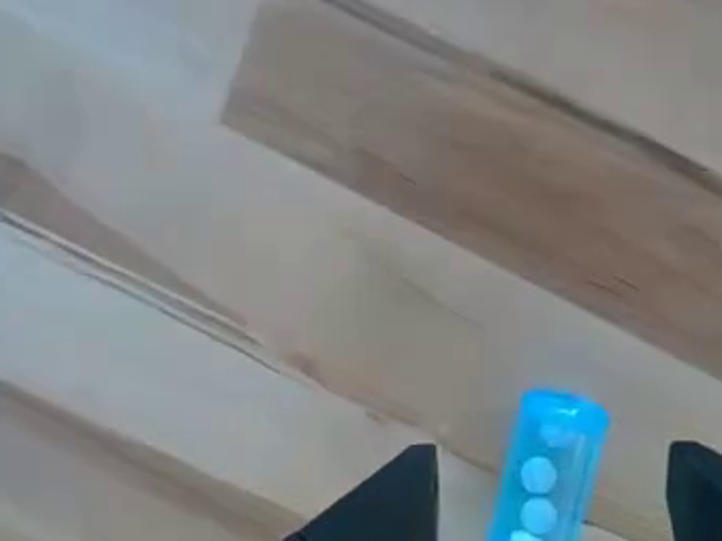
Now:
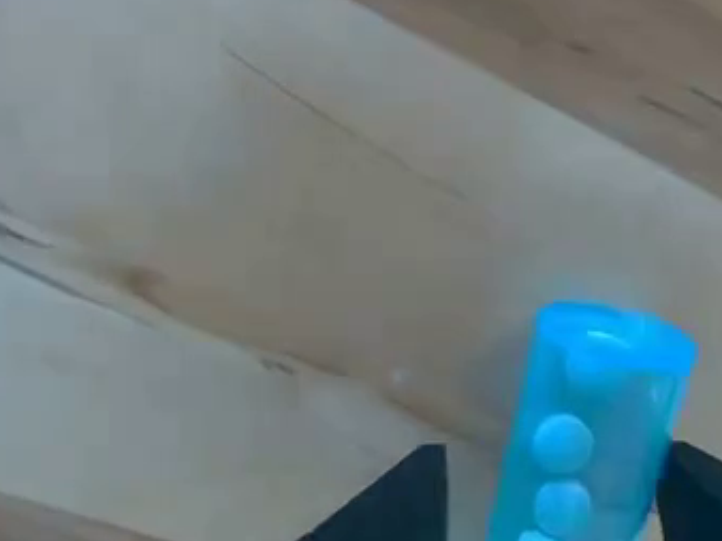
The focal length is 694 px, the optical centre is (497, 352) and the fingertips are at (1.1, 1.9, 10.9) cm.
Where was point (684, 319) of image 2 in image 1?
[613, 403]
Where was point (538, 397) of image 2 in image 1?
[523, 445]
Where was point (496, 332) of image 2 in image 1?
[500, 406]
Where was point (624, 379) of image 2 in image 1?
[573, 437]
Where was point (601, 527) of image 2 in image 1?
[559, 528]
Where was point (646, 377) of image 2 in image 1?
[584, 436]
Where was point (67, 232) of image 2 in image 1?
[275, 339]
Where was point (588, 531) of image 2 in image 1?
[552, 531]
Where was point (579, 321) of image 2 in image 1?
[544, 401]
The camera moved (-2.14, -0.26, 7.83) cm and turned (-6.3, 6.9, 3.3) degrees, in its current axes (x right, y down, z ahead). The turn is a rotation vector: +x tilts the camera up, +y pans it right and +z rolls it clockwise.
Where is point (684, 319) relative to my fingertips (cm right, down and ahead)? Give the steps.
Match in image 1: (613, 403)
Lens distortion: small
With the camera's turn undone = (613, 403) rotated by (6.3, -6.9, -3.3) degrees = (529, 322)
Parallax in x = 529 − 684 = -155 px
Pixels from centre = 529 − 497 = 32 px
Depth = (focal length × move right − pixels from centre × move ahead) / parallax = (694 × (-2.14) − 32 × 7.83) / (-155) = (-1485.16 − 250.56) / (-155) = -1735.72 / (-155) = 11.2 cm
Right of the camera = (x − centre x) × depth / focal length = (684 − 497) × 11.2 / 694 = 3.0 cm
Down from the camera = (y − centre y) × depth / focal length = (319 − 352) × 11.2 / 694 = -0.5 cm
From the fingertips = (right, down, depth) − fingertips = (3.0, -0.5, 11.2) − (1.1, 1.9, 10.9) = (1.9, -2.4, 0.3) cm
If I closed now, would that point be between the fingertips? no
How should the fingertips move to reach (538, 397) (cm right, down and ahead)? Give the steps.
Match in image 1: (523, 445)
Lens distortion: small
With the camera's turn undone = (523, 445) rotated by (6.3, -6.9, -3.3) degrees = (442, 369)
Parallax in x = 442 − 538 = -96 px
Pixels from centre = 442 − 497 = -55 px
Depth = (focal length × move right − pixels from centre × move ahead) / parallax = (694 × (-2.14) − (-55) × 7.83) / (-96) = (-1485.16 − (-430.65)) / (-96) = -1054.51 / (-96) = 11.0 cm
Right of the camera = (x − centre x) × depth / focal length = (538 − 497) × 11.0 / 694 = 0.6 cm
Down from the camera = (y − centre y) × depth / focal length = (397 − 352) × 11.0 / 694 = 0.7 cm
From the fingertips = (right, down, depth) − fingertips = (0.6, 0.7, 11.0) − (1.1, 1.9, 10.9) = (-0.5, -1.2, 0.1) cm
If I closed now, would that point be between the fingertips? maybe
